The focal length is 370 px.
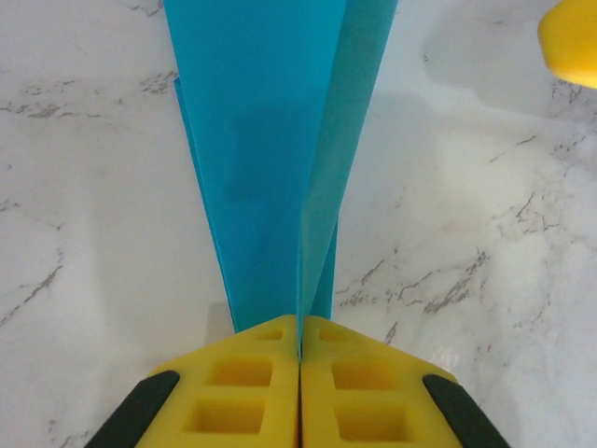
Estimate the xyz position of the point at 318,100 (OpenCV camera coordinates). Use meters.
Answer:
(0.007, -0.040, 0.120)

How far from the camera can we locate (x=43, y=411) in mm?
79

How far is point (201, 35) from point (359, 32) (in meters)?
0.056

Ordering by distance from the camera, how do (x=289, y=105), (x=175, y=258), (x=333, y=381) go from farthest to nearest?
(x=289, y=105), (x=175, y=258), (x=333, y=381)

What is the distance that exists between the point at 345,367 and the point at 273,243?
0.043 meters

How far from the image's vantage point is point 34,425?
0.078 meters

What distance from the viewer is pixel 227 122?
4.39 inches

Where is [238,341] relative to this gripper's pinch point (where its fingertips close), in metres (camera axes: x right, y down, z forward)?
(-0.013, -0.005, -0.019)

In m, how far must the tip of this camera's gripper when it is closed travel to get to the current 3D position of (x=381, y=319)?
0.024

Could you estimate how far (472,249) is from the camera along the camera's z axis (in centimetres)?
11.5

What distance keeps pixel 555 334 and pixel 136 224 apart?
0.129m

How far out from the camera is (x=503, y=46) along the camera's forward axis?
0.146 meters

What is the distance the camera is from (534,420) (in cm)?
10.4

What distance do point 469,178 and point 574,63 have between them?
4.5 centimetres

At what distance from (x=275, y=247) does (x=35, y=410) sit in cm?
6.6

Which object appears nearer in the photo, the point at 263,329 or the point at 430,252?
the point at 263,329

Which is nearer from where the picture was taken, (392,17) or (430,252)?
(430,252)

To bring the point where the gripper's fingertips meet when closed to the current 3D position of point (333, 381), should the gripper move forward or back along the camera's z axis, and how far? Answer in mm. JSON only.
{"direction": "back", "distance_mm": 34}

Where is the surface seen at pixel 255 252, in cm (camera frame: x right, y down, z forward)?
(-1.2, 0.8, 10.1)

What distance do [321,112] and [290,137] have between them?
0.047ft

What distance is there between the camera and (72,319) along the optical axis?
0.279 ft

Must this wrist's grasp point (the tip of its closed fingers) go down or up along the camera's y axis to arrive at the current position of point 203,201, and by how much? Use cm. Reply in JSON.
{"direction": "up", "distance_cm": 3.6}

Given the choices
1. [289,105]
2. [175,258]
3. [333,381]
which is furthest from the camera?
[289,105]

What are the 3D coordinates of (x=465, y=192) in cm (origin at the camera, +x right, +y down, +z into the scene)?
(5.6, -1.0, 12.1)

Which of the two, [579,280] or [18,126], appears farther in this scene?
[579,280]

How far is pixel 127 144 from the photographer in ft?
0.328

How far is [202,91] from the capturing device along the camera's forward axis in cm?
11.2
